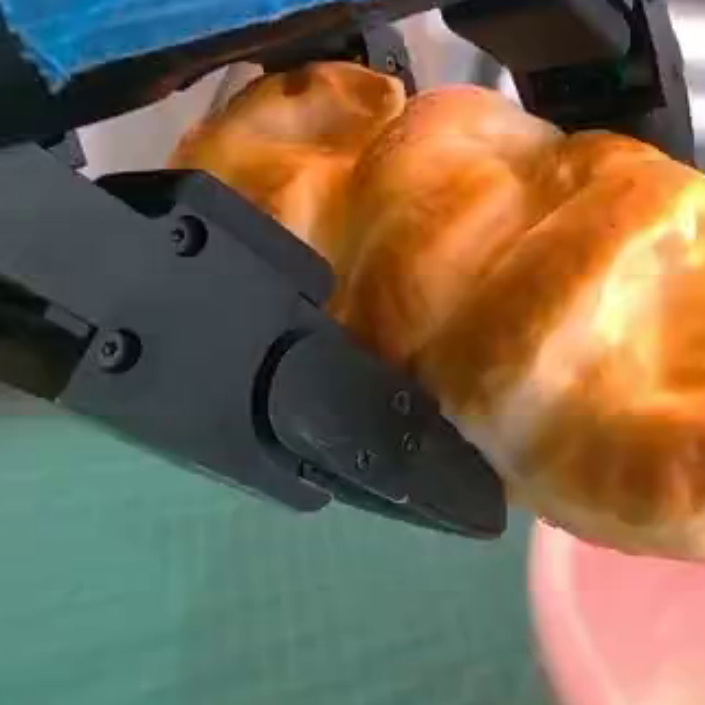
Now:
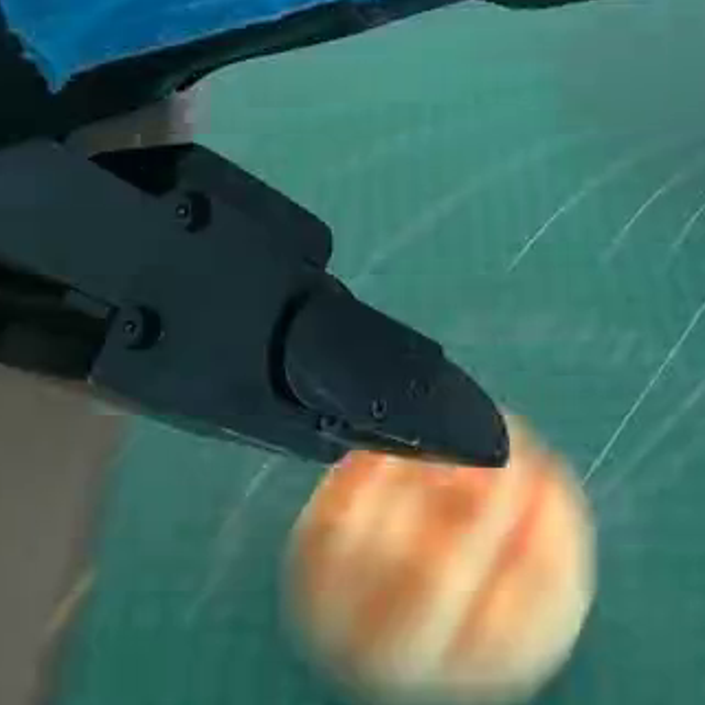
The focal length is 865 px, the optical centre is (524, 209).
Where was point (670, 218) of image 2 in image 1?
out of view
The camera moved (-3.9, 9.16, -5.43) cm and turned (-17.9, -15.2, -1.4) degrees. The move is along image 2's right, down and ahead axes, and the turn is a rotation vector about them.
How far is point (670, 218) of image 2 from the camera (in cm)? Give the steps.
Match in image 1: out of view, so can't triangulate
Depth ~ 34.9 cm
